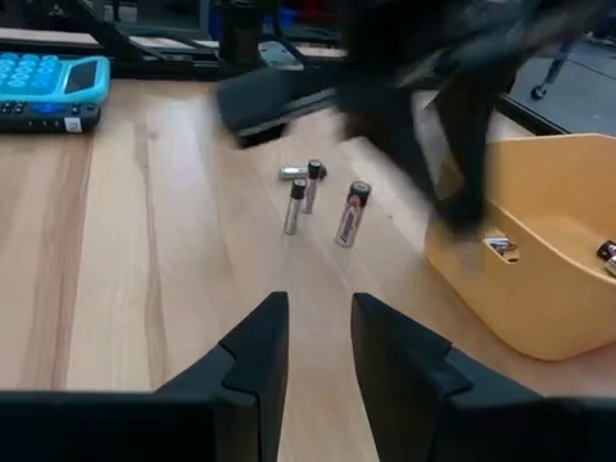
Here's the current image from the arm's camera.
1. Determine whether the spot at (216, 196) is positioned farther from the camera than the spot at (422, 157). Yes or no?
Yes
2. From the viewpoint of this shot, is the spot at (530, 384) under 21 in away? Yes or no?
Yes
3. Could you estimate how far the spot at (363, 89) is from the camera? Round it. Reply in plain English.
The spot at (363, 89) appears at a camera distance of 7 in.
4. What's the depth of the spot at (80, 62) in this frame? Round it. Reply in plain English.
In this image, the depth of the spot at (80, 62) is roughly 17 in.
